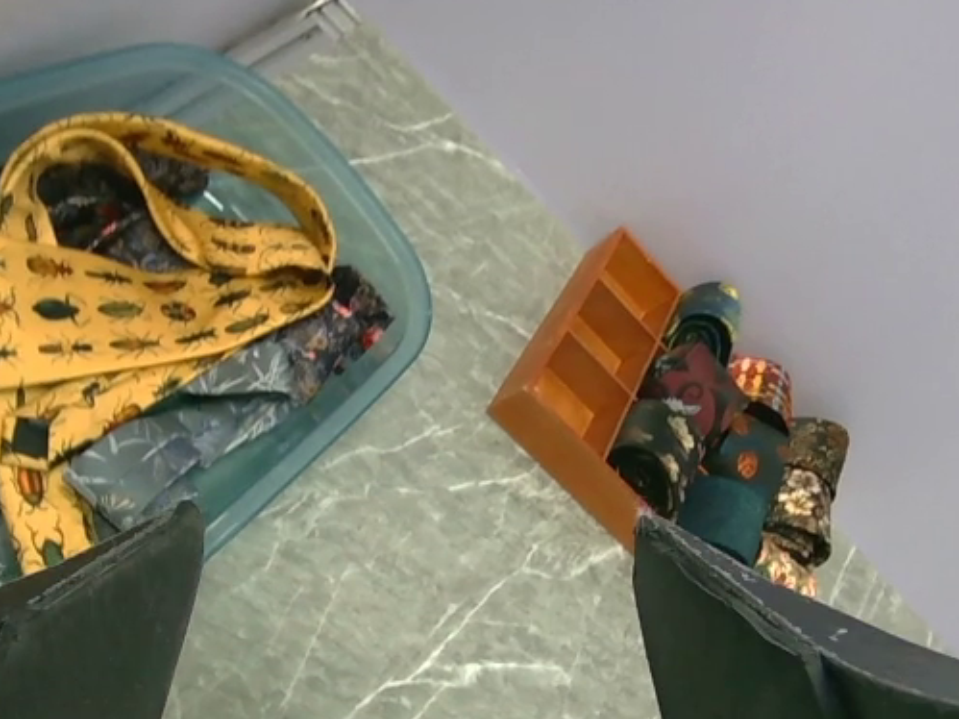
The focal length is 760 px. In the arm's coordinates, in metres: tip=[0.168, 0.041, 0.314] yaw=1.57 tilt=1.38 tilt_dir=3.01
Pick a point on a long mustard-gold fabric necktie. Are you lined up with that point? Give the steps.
Long mustard-gold fabric necktie: at (70, 339)
Going straight down, the gripper lands at: (78, 690)
Offset right in the image ≈ -0.049 m
Offset up in the image ≈ 0.165 m
Image right, in the arm's axes = (cos(yaw), sin(yaw)) = (cos(1.57), sin(1.57)) = (0.001, 1.000)
Image up, in the arm's axes = (-sin(yaw), cos(yaw)) = (-1.000, 0.001)
Move = offset right × image right + offset up × image up = -0.049 × (0.001, 1.000) + 0.165 × (-1.000, 0.001) = (-0.165, -0.049) m
New position = tip + move = (0.168, 0.041) + (-0.165, -0.049) = (0.003, -0.008) m
Distance to move = √((-0.165)² + (-0.049)²) = 0.172 m
Lined up (within 0.02 m)? 0.172 ≥ 0.02, so no
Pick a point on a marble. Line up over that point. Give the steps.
Marble: at (412, 708)
Going straight down, the gripper lands at: (78, 690)
Offset right in the image ≈ 0.198 m
Offset up in the image ≈ 0.007 m (measured in the arm's xy plane; from this camera angle, the point appears below the landing spot)
Image right, in the arm's axes = (cos(yaw), sin(yaw)) = (cos(1.57), sin(1.57)) = (0.001, 1.000)
Image up, in the arm's axes = (-sin(yaw), cos(yaw)) = (-1.000, 0.001)
Move = offset right × image right + offset up × image up = 0.198 × (0.001, 1.000) + 0.007 × (-1.000, 0.001) = (-0.007, 0.198) m
New position = tip + move = (0.168, 0.041) + (-0.007, 0.198) = (0.161, 0.239) m
Distance to move = √((-0.007)² + 0.198²) = 0.198 m
Lined up to begin with (within 0.02 m)? 0.198 ≥ 0.02, so no
